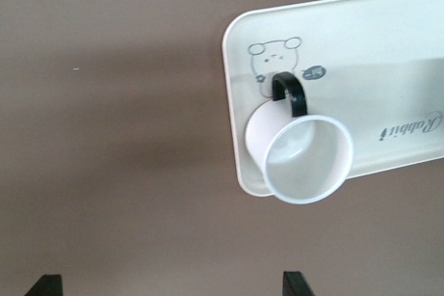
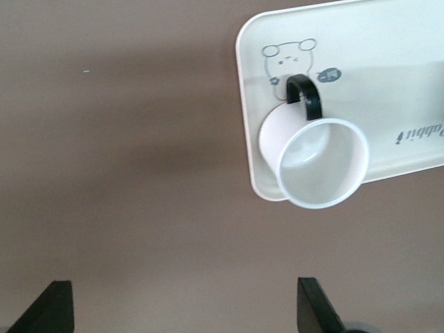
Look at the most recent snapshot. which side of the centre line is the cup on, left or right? right
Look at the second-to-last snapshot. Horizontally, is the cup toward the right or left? right
